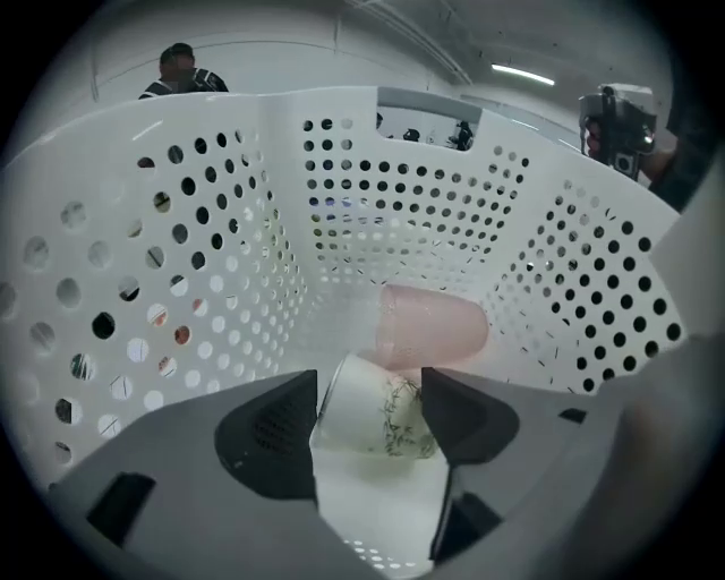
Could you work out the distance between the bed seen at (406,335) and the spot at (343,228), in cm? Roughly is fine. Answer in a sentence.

I can't answer that: there isn't a bed in the photo.

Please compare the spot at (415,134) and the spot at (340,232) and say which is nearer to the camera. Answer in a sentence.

Comparing the spot at (415,134) and the spot at (340,232), the smaller distance from the camera belongs to the spot at (340,232).

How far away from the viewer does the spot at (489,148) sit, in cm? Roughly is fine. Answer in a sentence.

The camera sees the spot at (489,148) at a depth of 10 centimeters.

